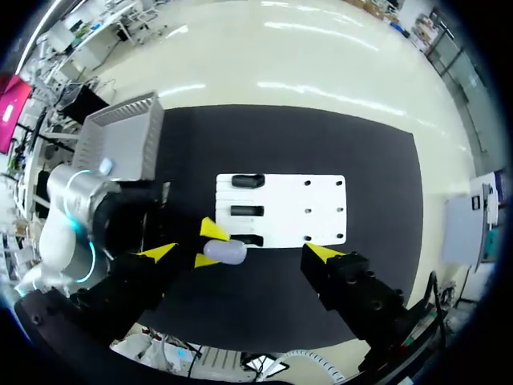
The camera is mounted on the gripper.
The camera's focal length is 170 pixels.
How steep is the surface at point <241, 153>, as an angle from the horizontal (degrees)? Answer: 0
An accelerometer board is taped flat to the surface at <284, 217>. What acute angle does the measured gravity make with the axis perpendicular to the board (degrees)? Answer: 0
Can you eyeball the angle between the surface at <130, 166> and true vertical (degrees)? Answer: 88
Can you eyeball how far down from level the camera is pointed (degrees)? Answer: 82
